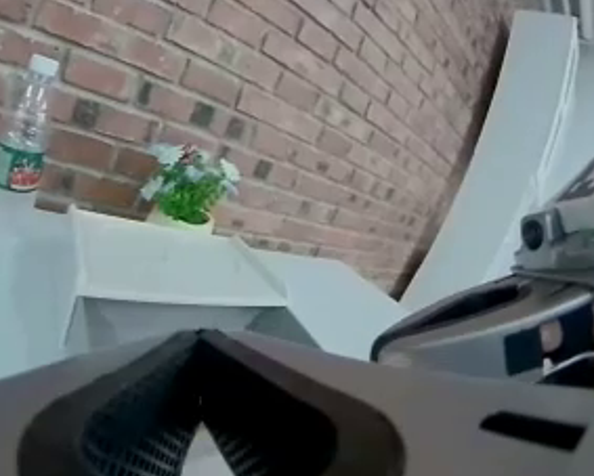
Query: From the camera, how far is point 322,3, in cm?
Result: About 55.1 centimetres
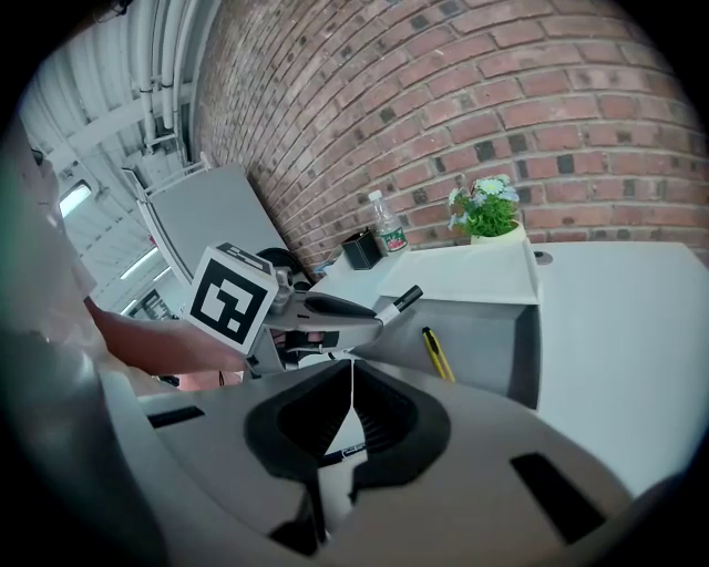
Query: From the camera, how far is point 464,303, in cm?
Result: About 21.7 centimetres
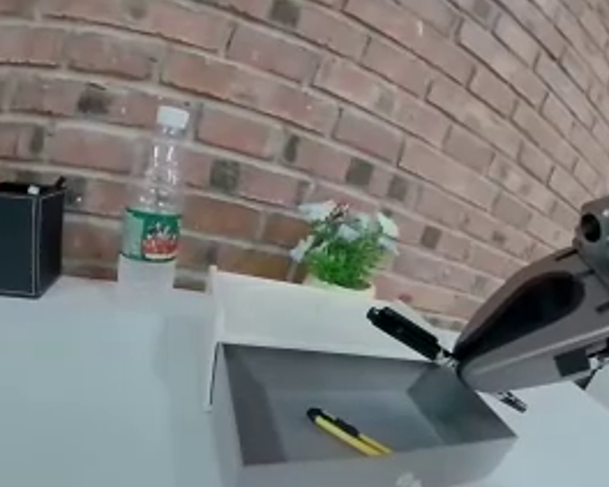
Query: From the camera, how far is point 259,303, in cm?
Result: About 33.7 centimetres
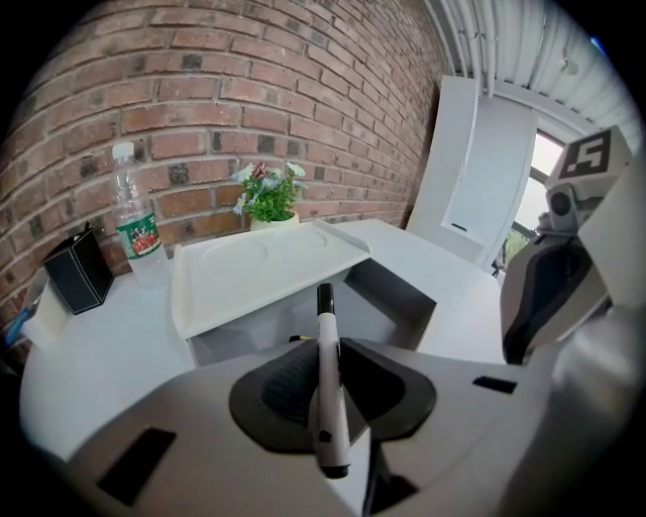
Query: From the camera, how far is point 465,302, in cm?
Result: About 26.5 centimetres
